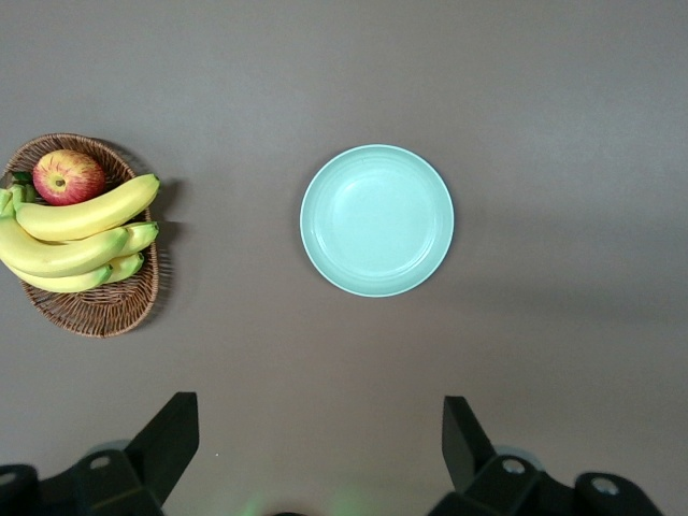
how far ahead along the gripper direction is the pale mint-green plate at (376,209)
0.404 m.
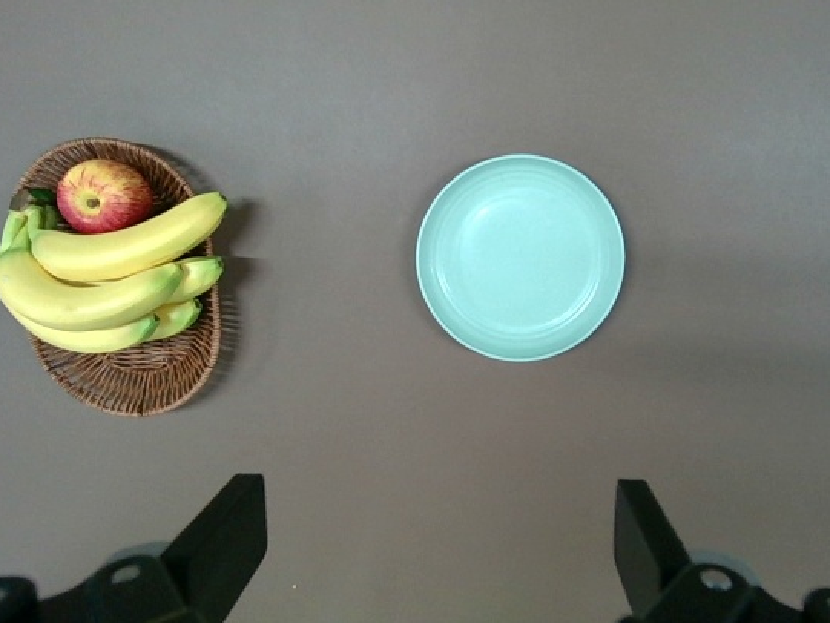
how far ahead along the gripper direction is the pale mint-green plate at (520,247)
0.431 m.
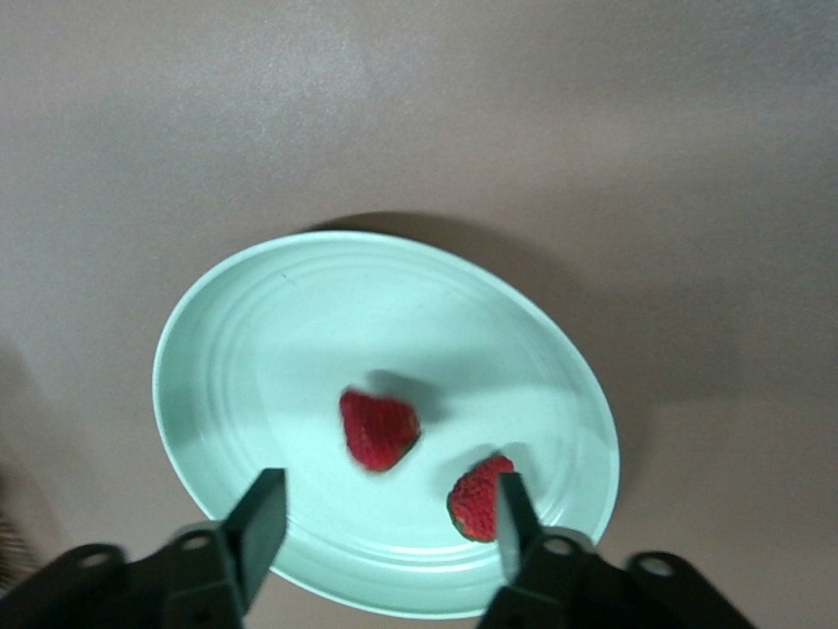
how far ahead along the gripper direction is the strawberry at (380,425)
0.045 m.
